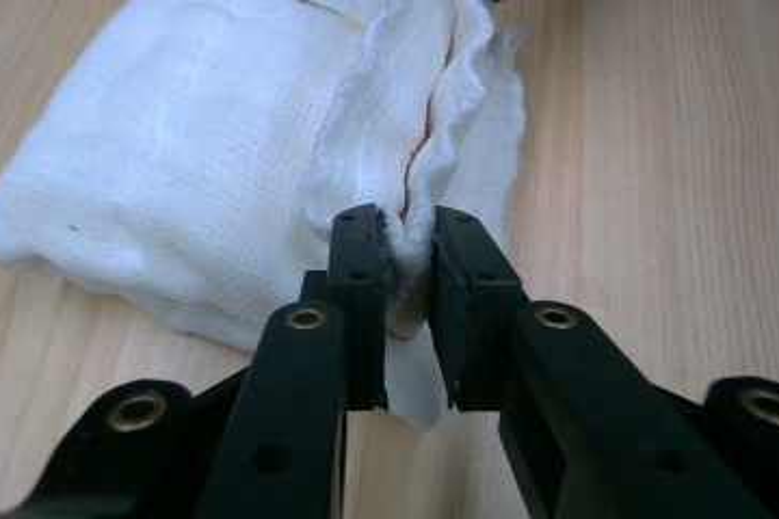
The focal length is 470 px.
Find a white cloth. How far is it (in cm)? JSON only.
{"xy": [247, 115], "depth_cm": 11.2}
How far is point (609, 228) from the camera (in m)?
0.140
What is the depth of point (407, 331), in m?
0.098
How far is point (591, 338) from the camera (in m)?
0.068
